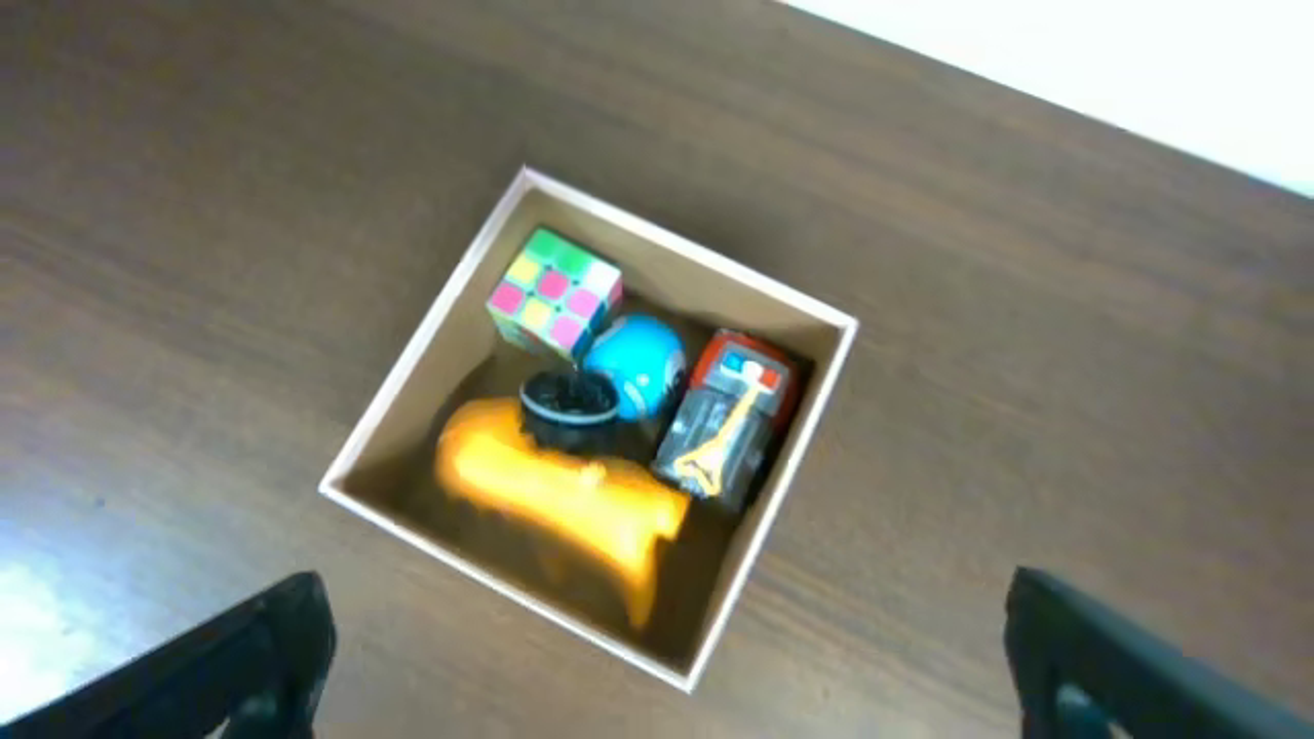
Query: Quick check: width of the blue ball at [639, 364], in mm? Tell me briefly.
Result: To grasp the blue ball at [639, 364], the gripper must open about 50 mm.
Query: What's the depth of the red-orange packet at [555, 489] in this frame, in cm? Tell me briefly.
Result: The red-orange packet at [555, 489] appears at a camera distance of 33.9 cm.
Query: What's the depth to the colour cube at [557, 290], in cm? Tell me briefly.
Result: The range from the camera to the colour cube at [557, 290] is 37.6 cm.
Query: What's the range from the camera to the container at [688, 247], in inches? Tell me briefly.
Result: Relative to the camera, the container at [688, 247] sits at a depth of 13.5 in.
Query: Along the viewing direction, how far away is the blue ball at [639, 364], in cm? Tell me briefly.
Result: The distance between the lens and the blue ball at [639, 364] is 36.7 cm.
